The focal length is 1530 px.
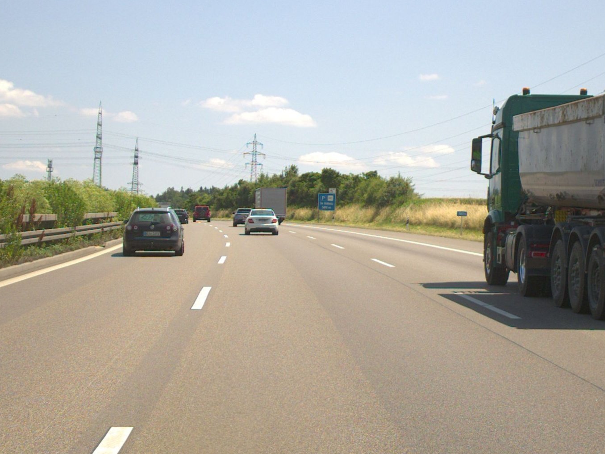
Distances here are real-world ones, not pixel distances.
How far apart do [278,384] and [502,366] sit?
2.66 meters

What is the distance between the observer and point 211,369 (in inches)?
555

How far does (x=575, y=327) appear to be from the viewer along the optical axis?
63.2 ft

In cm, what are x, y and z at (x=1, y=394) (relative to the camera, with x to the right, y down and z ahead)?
(-238, 131, 1209)

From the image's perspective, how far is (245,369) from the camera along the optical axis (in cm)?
1414

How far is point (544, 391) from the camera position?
12.5 metres

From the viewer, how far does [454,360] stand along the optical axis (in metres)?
15.0

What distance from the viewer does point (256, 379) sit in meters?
13.2

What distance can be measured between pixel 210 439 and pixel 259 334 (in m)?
7.81

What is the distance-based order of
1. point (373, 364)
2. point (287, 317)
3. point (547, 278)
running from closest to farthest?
point (373, 364)
point (287, 317)
point (547, 278)

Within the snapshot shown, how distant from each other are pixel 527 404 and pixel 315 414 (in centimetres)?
170

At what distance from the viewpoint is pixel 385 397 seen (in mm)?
12057

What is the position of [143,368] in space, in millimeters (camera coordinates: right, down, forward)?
(-1462, 1292, 14024)

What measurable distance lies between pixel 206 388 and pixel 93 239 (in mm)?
37421

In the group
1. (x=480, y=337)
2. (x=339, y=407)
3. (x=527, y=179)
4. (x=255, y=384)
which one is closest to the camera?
(x=339, y=407)

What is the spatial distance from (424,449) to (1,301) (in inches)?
564

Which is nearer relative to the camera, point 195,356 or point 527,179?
point 195,356

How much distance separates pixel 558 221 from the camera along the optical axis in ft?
93.1

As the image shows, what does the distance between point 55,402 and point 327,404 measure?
81.8 inches

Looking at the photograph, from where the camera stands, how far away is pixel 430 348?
16.1m

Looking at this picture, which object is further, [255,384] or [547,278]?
[547,278]

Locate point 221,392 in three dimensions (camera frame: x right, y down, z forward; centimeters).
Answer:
(-65, 132, 1227)
